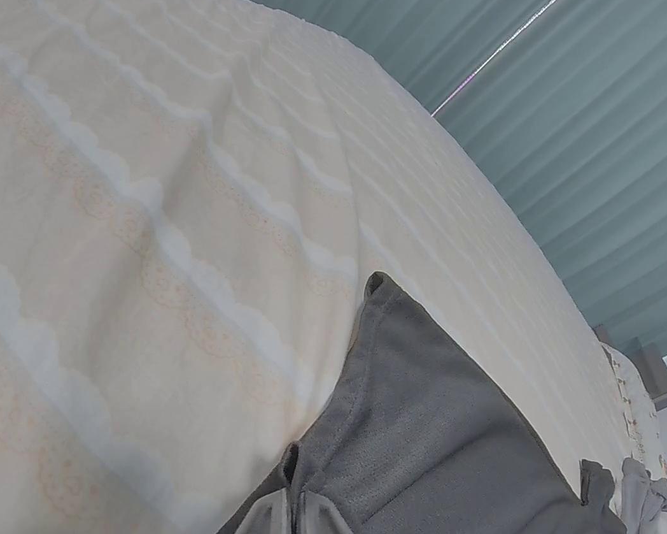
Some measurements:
Compute the depth of the spot at pixel (25, 353) in camera coordinates. In centimetres, please. A rough figure will do. Use a full sentence.
The estimated depth of the spot at pixel (25, 353) from the camera is 8 cm.
The spot at pixel (76, 264) is how far from the camera? In centimetres, please. A rough figure will do. Use a full sentence.
The spot at pixel (76, 264) has a depth from the camera of 10 cm.
How far from the camera would you say the spot at pixel (593, 291) is? In centimetres, please. A rough figure will do. Use a full sentence.
Along the camera's viewing axis, the spot at pixel (593, 291) is 140 cm out.
Distance from camera to the spot at pixel (553, 434) minus distance to the spot at pixel (380, 516): what is it? In centimetres, please. A rough figure will do. Use a full sentence.
Behind the spot at pixel (380, 516), at a greater camera distance, sits the spot at pixel (553, 434), by 20 cm.
